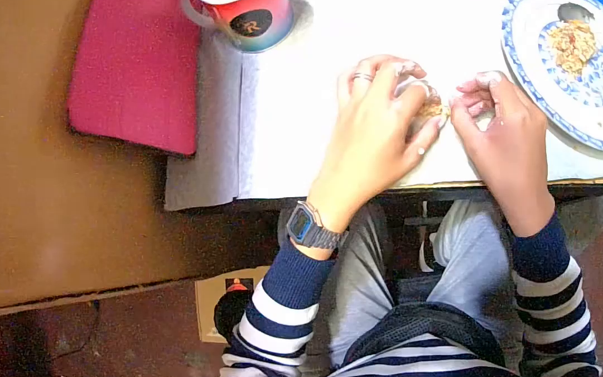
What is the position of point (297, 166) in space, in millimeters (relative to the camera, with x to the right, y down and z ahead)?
(-4, -21, 330)

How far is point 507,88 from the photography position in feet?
0.729

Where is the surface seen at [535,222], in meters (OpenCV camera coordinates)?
(0.187, 0.022, 0.228)

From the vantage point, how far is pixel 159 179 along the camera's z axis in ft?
1.131

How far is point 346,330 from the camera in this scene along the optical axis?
0.418m

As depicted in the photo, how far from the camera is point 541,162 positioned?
220 mm

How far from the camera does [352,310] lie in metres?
0.421

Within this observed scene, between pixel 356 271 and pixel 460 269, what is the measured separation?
14.3cm

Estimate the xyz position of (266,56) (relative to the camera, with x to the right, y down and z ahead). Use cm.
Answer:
(-4.0, -14.5, 35.8)

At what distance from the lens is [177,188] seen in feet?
1.140

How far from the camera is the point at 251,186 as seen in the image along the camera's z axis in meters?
0.331

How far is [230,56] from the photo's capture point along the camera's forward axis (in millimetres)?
362

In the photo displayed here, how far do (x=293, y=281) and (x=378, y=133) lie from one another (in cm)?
15.5

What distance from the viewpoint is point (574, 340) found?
0.243 m

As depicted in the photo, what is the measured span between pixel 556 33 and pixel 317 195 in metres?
0.330
